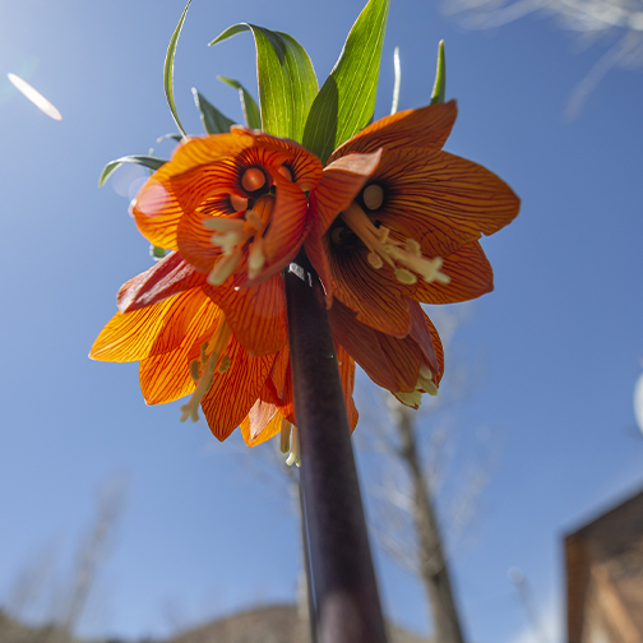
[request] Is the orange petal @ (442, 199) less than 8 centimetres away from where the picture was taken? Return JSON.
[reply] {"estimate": false}
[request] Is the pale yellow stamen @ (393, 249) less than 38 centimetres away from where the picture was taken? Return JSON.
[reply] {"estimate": true}
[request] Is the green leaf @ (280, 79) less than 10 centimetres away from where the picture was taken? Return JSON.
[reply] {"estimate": false}
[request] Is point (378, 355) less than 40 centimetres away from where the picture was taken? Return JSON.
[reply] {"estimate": true}
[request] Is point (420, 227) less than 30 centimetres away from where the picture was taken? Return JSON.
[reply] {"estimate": true}
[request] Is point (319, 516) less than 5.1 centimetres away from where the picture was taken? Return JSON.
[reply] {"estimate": false}
